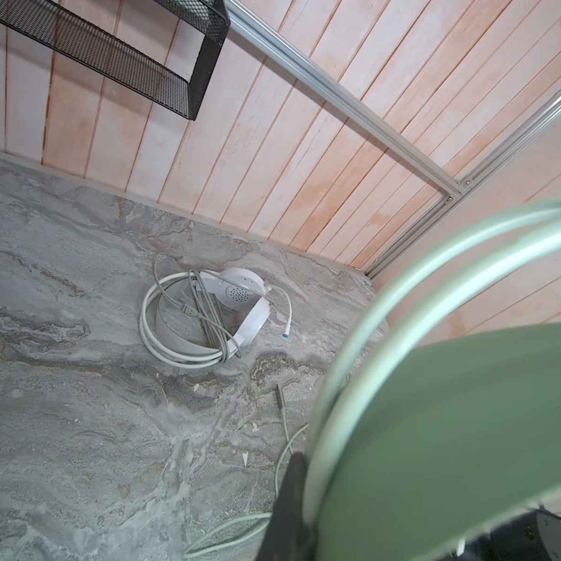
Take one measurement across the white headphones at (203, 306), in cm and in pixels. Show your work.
Actual size: about 17.1 cm
Opposite edges: (201, 270), (208, 366)
Size in the image = sqrt((208 - 201)^2 + (366 - 270)^2) = 96 px
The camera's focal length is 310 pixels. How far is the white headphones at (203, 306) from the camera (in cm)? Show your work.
Distance = focal length * actual size / size in the image = 310 * 17.1 / 96 = 55.2 cm
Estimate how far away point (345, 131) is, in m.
0.713
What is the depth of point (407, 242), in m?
1.027
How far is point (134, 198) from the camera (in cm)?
66.3
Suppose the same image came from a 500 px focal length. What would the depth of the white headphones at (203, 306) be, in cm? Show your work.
Distance = focal length * actual size / size in the image = 500 * 17.1 / 96 = 89.1 cm
